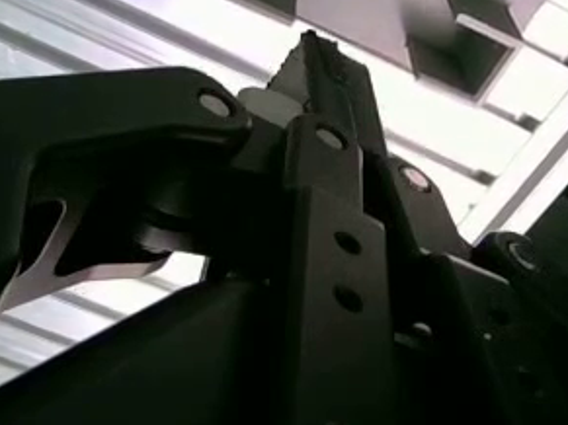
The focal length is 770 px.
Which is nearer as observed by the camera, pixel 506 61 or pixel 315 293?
pixel 315 293

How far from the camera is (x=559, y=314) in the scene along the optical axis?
0.108 meters

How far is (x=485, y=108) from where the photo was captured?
0.398 metres

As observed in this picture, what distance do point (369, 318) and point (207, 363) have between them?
0.019m

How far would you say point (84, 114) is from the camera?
9.9cm

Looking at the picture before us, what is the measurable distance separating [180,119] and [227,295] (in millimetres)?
31

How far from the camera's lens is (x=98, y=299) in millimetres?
491

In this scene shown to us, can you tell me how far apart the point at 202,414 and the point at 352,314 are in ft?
0.066

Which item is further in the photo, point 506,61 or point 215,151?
point 506,61

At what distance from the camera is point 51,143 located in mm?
91

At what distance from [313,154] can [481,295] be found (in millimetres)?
33

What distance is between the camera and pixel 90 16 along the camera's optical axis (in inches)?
14.69

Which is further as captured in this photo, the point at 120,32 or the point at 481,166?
the point at 481,166

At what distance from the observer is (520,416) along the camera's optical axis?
7.9cm

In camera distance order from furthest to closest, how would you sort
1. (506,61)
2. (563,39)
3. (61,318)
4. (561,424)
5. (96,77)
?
(61,318) → (563,39) → (506,61) → (96,77) → (561,424)

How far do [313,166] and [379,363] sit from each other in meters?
0.040

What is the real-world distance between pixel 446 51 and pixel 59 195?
303 mm

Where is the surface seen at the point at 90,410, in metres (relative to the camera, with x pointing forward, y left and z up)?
(0.068, 0.017, -0.017)

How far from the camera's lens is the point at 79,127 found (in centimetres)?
9.6

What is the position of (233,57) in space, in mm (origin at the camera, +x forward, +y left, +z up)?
(385, 26, 79)

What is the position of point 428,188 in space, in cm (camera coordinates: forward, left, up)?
(13.0, -2.4, 0.4)

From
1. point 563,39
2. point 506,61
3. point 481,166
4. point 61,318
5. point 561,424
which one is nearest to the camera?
point 561,424

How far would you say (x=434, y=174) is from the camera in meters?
0.427
